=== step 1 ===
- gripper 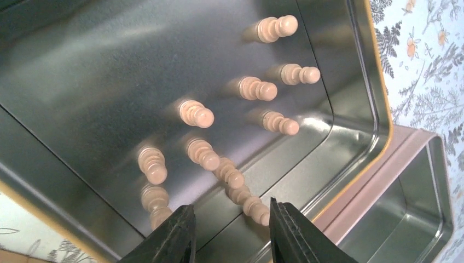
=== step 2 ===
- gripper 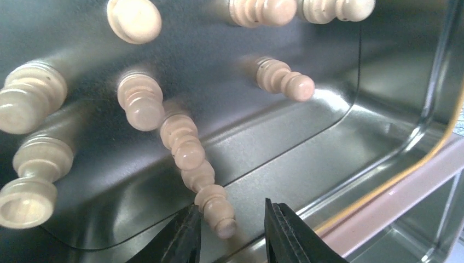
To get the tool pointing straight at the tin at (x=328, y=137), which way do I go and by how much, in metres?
0.056 to the right and 0.007 up
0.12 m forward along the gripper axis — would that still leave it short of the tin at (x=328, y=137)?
No.
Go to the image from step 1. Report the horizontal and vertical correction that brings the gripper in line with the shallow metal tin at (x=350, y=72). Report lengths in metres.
0.080 to the right and 0.039 up
